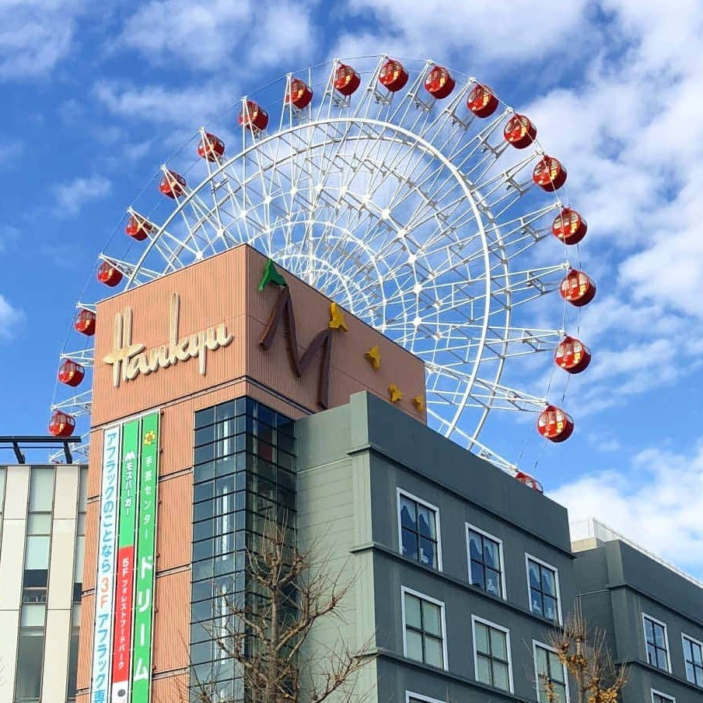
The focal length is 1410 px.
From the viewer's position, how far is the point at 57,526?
165ft

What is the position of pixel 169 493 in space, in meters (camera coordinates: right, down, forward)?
(-5.39, 4.21, 41.94)

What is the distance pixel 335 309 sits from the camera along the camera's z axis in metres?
46.8

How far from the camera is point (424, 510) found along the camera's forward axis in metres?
42.2

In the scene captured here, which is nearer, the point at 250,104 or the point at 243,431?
the point at 243,431

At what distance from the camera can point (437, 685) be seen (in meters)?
40.0

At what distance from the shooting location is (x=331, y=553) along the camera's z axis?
3989 cm

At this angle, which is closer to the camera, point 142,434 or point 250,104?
point 142,434

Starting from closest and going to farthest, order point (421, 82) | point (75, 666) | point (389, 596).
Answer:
point (389, 596), point (75, 666), point (421, 82)

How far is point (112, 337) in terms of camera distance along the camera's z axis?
45885 mm

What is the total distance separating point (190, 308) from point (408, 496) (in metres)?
9.13

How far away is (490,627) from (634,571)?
34.9ft

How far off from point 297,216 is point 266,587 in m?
24.6

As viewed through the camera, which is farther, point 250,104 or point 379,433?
point 250,104

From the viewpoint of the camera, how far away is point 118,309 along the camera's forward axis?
4640 cm

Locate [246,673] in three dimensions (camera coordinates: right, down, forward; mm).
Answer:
(-2622, 8057, 35505)

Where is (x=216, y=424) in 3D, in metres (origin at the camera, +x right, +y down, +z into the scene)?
(-3.99, 2.15, 41.72)

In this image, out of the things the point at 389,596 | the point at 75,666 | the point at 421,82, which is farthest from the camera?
the point at 421,82

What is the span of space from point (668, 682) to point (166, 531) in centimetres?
2070

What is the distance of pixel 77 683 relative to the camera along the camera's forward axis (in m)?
42.7

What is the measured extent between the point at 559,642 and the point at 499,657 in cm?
243

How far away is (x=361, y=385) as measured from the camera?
47474mm

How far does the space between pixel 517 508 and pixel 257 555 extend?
1092cm
